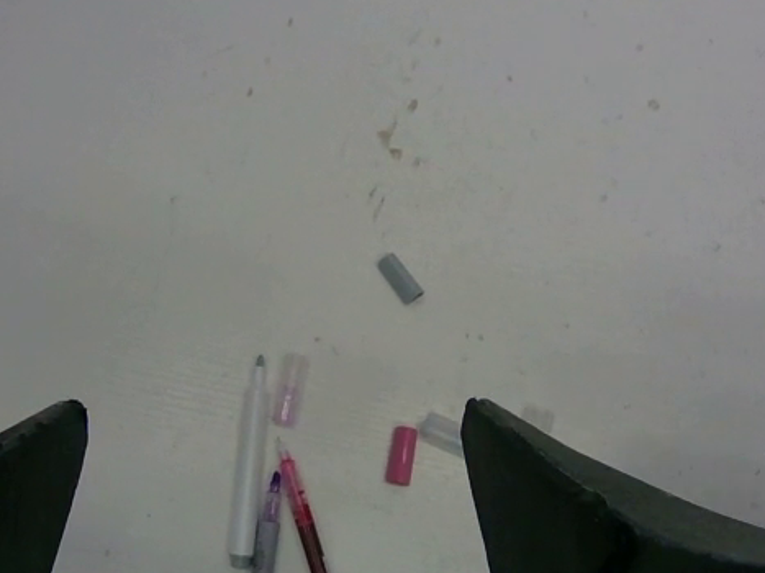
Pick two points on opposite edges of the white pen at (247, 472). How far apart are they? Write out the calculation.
Actual span ~ 11.0 cm
Edges: (236, 567), (262, 355)
Span in the image = sqrt((262 - 236)**2 + (567 - 355)**2) = 214 px
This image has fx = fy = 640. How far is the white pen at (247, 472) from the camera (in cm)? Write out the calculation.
Depth = focal length * actual span / span in the image = 640 * 11.0 / 214 = 32.9 cm
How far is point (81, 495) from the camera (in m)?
0.334
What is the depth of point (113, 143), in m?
0.398
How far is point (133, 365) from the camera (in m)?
0.356
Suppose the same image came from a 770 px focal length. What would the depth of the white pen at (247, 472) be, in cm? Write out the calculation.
Depth = focal length * actual span / span in the image = 770 * 11.0 / 214 = 39.6 cm
